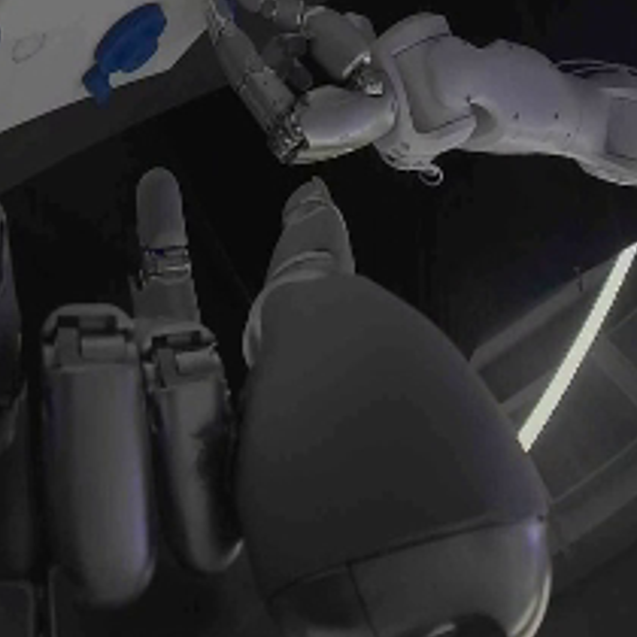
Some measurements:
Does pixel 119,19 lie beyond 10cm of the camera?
Yes

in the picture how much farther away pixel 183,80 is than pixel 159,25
Around 24.1cm

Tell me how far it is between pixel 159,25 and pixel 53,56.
Around 8.6cm

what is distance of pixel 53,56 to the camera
Around 19.9cm

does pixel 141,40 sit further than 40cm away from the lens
No

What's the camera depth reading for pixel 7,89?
Around 18.7cm

